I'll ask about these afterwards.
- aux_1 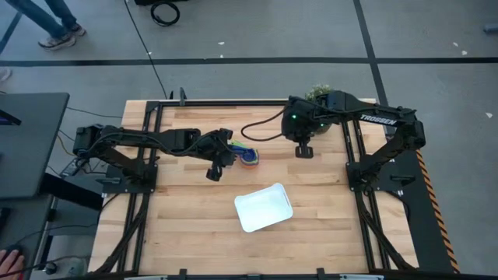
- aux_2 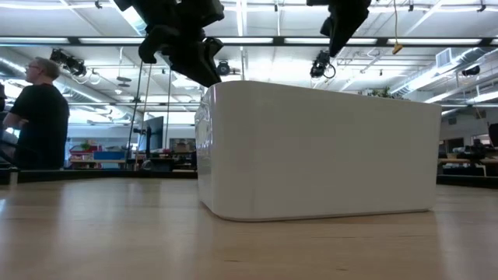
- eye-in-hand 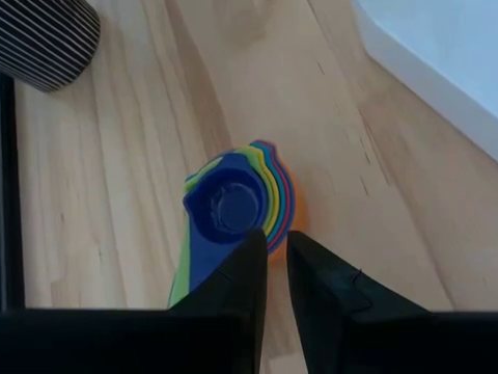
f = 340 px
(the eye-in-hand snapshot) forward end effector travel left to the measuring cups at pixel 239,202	108 millimeters
